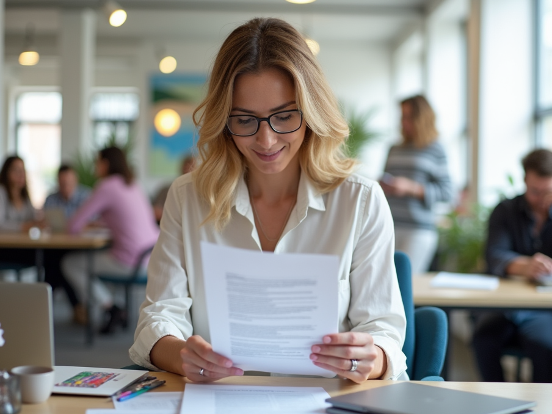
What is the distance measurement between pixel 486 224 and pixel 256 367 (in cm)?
362

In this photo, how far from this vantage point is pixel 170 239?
1.63 m

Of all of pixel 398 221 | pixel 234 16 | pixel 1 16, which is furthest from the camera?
pixel 234 16

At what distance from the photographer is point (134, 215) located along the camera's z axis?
16.8 feet

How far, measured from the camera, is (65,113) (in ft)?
28.5

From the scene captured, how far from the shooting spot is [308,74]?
5.13 ft

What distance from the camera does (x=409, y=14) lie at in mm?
8688

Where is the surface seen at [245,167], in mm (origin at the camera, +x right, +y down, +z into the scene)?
(-85, -110, 1771)

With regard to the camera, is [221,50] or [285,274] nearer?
[285,274]

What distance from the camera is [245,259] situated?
3.65ft

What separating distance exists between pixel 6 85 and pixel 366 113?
6684 mm

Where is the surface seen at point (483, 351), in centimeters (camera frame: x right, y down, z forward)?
(97, 68, 293)

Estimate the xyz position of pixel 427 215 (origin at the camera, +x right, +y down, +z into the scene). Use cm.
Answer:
(99, 5, 413)

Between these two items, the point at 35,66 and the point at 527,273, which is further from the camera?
the point at 35,66

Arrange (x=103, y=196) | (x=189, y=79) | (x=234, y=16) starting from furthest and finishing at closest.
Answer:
(x=189, y=79)
(x=234, y=16)
(x=103, y=196)

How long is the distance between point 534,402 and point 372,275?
507 millimetres

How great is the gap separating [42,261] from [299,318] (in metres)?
4.68

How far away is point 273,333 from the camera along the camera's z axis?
1.16m

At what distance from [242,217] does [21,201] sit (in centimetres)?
464

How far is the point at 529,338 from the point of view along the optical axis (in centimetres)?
281

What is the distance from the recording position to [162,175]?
35.5 ft

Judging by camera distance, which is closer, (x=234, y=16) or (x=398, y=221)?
(x=398, y=221)

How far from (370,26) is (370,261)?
8.90 metres
